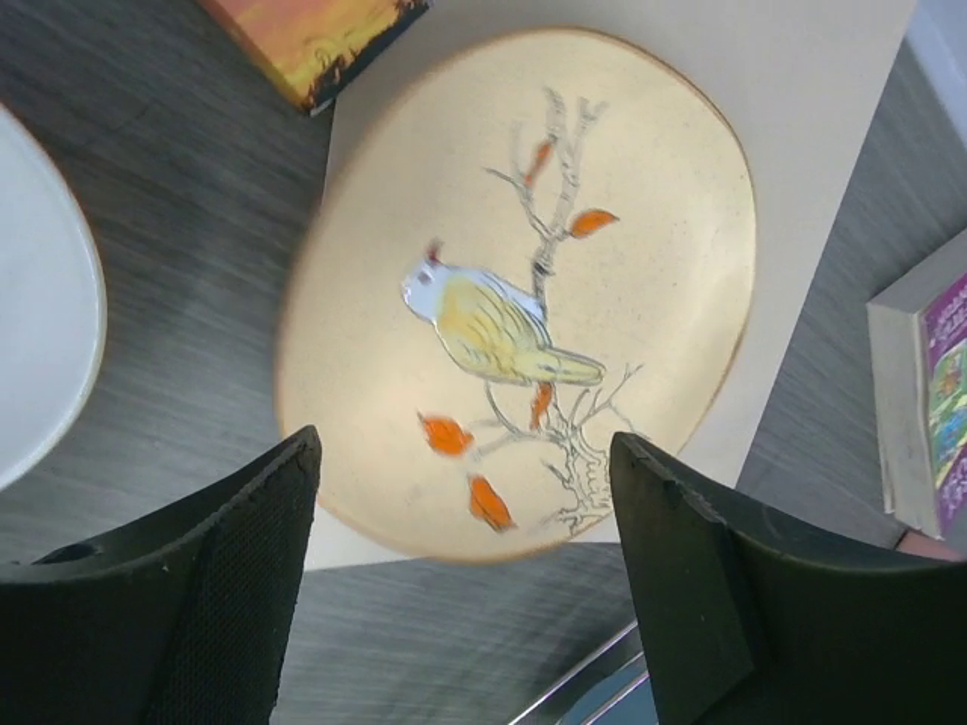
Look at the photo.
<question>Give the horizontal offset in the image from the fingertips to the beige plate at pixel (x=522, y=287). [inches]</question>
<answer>0.7 in to the right</answer>
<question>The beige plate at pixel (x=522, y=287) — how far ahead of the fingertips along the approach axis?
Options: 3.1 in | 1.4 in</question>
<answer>3.1 in</answer>
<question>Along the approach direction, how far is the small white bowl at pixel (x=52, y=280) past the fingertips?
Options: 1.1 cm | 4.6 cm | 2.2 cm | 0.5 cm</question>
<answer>2.2 cm</answer>
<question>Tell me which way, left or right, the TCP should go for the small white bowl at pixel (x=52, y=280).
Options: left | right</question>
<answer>left</answer>
